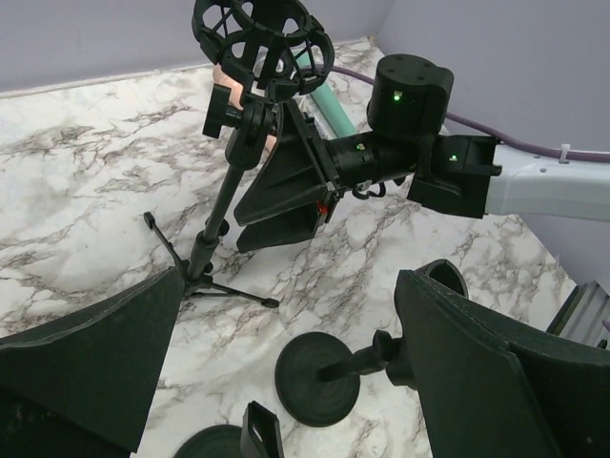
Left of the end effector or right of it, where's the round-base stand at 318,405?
For alignment with the round-base stand at 318,405, the direction of travel is right.
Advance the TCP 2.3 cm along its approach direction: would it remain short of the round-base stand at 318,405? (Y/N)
Y
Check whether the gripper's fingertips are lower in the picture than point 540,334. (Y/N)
N.
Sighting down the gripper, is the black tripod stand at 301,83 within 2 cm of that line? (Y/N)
Y
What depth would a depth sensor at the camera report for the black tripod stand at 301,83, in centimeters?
The camera is separated from the black tripod stand at 301,83 by 23.1 cm.
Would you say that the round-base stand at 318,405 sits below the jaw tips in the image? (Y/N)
Y.
